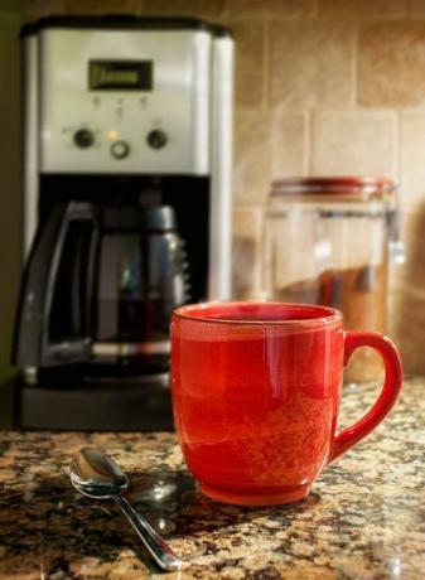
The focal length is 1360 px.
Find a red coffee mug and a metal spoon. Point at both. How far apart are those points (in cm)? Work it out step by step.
Red coffee mug: at (265, 396), depth ≈ 80.2 cm
Metal spoon: at (112, 487), depth ≈ 83.7 cm
Difference in the image plane ≈ 10.9 cm
Depth difference = 83.7 − 80.2 = 3.5 cm
Distance = √(difference in the image plane² + depth difference²) = √(10.9² + 3.5²) = 11.4 cm
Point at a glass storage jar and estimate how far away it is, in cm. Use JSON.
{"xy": [333, 252], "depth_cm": 118.0}
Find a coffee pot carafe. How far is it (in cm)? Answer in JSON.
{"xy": [101, 291], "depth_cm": 103.9}
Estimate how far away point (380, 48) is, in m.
1.248
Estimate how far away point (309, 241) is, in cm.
119.5
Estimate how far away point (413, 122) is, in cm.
125.4
